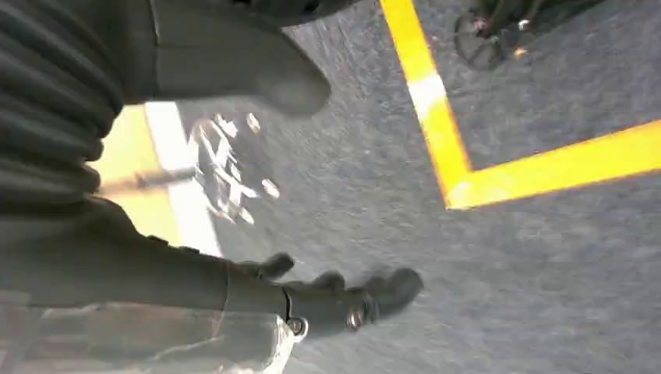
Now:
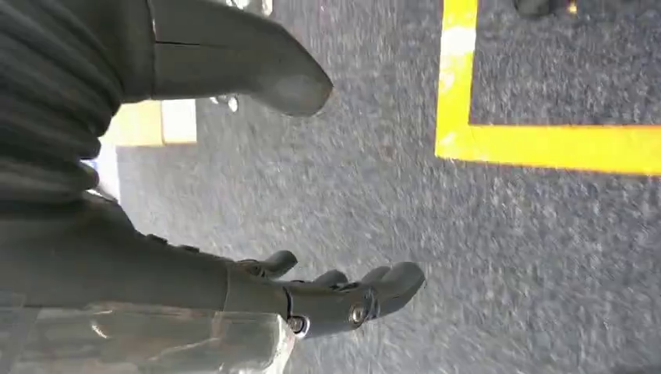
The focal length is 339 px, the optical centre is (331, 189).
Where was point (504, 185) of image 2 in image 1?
[527, 216]
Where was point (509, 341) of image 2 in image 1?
out of view
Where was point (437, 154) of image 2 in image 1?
[450, 207]
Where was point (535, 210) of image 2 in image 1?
[570, 232]
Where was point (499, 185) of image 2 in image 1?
[521, 218]
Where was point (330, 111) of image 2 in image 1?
[336, 195]
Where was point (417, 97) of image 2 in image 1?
[413, 162]
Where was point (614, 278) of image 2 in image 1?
out of view
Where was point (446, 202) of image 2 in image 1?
[477, 249]
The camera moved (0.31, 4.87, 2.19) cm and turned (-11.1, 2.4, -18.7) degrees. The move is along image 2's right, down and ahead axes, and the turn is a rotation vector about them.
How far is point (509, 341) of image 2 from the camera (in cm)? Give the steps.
Same point in image 1: out of view, so can't triangulate
Depth ~ 65.1 cm
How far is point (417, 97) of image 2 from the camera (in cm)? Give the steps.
Same point in image 1: (413, 162)
Lens distortion: small
Corrected for the turn = (413, 162) rotated by (11.1, -2.4, 18.7) degrees = (415, 122)
Shift in y = 122 - 97 = 25 px
Pixels from centre = 122 - 189 = -67 px
Depth = (focal length * move down - pixels from centre * move ahead) / shift = (339 * 4.87 - (-67) * 2.19) / 25 = (1650.93 - (-146.73)) / 25 = 1797.66 / 25 = 71.9 cm
